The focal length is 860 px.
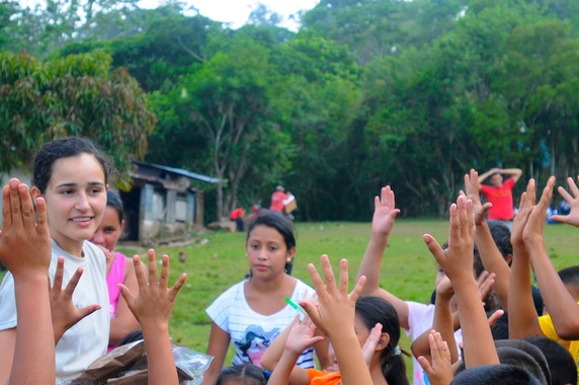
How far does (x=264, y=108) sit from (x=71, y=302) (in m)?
33.5

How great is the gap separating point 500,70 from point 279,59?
11.5m

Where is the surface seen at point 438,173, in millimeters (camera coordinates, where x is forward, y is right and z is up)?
(40052, 6890, 860)

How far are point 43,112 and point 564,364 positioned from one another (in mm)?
17489

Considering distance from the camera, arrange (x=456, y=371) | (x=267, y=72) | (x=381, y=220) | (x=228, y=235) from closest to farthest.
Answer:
(x=456, y=371)
(x=381, y=220)
(x=228, y=235)
(x=267, y=72)

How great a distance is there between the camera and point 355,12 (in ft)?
207

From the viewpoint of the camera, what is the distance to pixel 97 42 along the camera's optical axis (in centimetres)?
3914

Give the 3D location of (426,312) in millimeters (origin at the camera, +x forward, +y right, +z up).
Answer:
(4300, 682, -599)

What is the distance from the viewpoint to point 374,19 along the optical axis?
6264 cm

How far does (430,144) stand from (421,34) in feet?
48.7

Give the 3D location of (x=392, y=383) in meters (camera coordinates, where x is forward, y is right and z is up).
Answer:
(3.67, 0.44, -0.82)

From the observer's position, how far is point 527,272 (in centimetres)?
332

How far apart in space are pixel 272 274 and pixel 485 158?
34.8 meters

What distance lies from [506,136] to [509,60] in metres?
3.32

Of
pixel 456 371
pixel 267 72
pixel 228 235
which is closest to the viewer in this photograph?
pixel 456 371

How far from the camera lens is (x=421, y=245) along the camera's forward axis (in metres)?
21.4

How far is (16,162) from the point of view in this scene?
20231mm

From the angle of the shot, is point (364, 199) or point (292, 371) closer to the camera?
point (292, 371)

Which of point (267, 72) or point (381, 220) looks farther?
point (267, 72)

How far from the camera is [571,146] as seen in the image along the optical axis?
122 ft

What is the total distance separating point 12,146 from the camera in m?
19.7

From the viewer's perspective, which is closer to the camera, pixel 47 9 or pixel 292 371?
pixel 292 371

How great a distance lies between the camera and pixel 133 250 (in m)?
22.6
